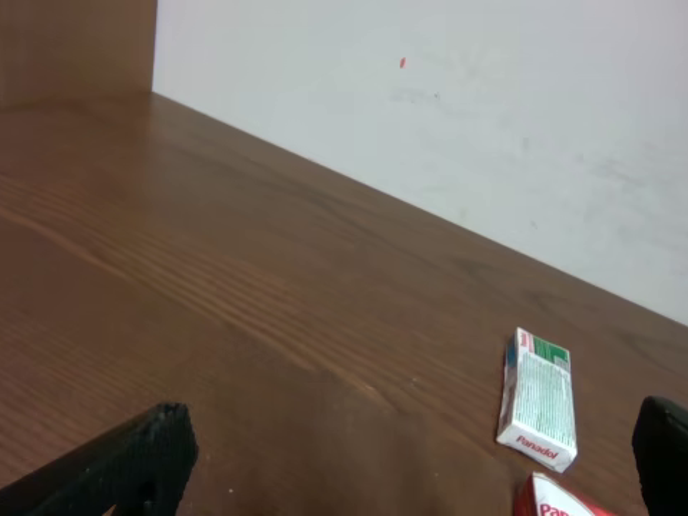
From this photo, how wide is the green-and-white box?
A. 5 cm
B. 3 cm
A. 5 cm
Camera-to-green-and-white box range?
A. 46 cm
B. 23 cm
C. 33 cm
C. 33 cm
